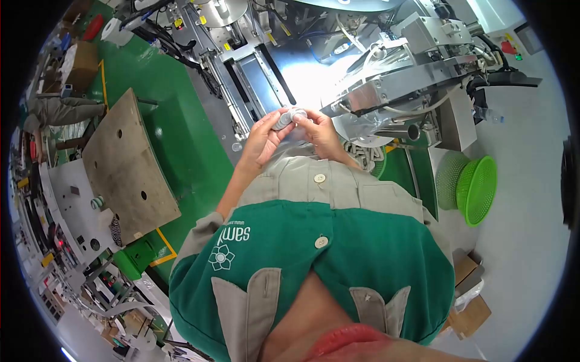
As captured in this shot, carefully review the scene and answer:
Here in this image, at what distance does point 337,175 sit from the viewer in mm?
258

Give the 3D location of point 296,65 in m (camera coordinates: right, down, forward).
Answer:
(0.013, -0.428, 0.573)

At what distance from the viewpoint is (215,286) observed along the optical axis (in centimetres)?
15.9

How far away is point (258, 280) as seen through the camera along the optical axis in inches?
5.37

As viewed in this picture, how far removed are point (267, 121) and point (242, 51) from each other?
0.372m

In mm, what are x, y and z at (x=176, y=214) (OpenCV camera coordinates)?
(-816, 214, 1114)

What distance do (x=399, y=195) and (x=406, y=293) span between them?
0.143 m

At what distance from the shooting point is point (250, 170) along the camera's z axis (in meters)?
0.375

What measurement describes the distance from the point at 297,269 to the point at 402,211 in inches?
6.79

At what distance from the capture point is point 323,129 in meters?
0.371

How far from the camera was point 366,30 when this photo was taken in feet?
2.207

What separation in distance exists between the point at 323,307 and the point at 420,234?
16.4 centimetres

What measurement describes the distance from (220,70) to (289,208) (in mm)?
604

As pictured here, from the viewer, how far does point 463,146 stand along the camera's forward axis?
0.249 metres

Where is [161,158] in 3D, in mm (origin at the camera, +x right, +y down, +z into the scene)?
(-1208, -238, 1393)

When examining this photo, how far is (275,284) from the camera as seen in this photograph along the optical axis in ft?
0.458

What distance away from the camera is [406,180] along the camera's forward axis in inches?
57.78

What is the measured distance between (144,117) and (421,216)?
2263 millimetres
